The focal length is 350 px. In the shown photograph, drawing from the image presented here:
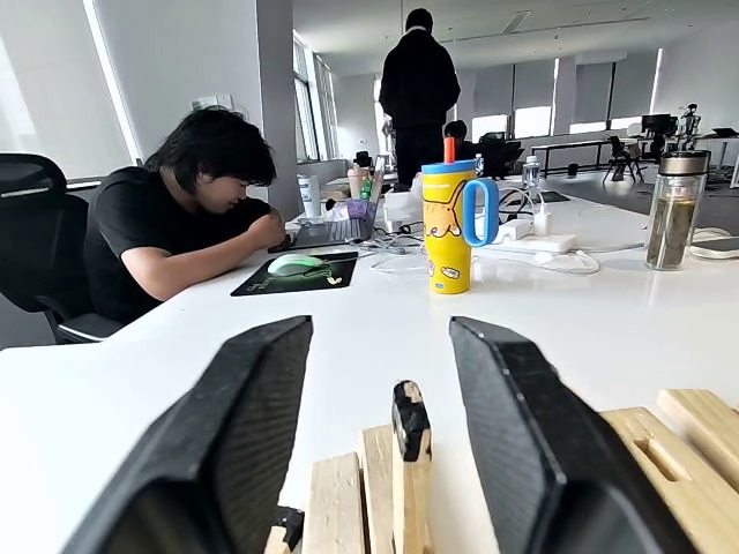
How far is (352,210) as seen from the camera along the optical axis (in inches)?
51.85

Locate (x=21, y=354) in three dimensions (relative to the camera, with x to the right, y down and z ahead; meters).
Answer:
(-0.547, 0.083, 0.532)

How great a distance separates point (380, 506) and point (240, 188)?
3.050 feet

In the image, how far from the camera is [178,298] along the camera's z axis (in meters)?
0.73

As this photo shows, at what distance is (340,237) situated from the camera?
1.07 m

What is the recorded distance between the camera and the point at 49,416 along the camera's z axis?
37.8 centimetres

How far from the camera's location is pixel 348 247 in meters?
0.99

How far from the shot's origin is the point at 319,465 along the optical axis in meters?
0.26

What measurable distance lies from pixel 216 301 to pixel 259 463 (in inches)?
26.81

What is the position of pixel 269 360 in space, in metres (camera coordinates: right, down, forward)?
(-0.022, 0.012, 0.070)

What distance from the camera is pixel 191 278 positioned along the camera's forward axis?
79.9 cm

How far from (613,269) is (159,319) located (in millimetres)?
816

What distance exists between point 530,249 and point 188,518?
789 mm

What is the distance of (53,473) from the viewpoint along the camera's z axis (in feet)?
0.99

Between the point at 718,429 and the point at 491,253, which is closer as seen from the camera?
the point at 718,429

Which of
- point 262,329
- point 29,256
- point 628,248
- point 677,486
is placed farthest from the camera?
point 29,256

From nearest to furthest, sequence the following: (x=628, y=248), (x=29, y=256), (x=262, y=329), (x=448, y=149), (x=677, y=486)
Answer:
(x=262, y=329) → (x=677, y=486) → (x=448, y=149) → (x=628, y=248) → (x=29, y=256)

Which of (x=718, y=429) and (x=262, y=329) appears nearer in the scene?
(x=262, y=329)

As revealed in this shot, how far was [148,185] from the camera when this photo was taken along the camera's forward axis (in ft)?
2.85

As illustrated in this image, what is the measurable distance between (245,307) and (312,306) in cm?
13.0

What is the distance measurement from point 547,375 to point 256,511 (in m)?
0.06

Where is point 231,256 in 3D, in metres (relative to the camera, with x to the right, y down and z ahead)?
(-0.360, -0.110, 0.865)

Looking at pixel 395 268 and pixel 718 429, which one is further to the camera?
pixel 395 268
